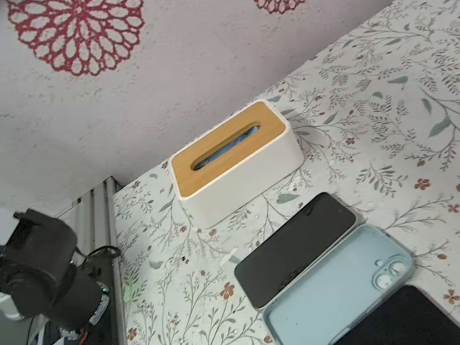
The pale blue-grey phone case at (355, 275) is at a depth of 37.7 centimeters.
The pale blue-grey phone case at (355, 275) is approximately 7.1 centimeters in width.
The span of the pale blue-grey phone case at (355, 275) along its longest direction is 15.3 centimeters.
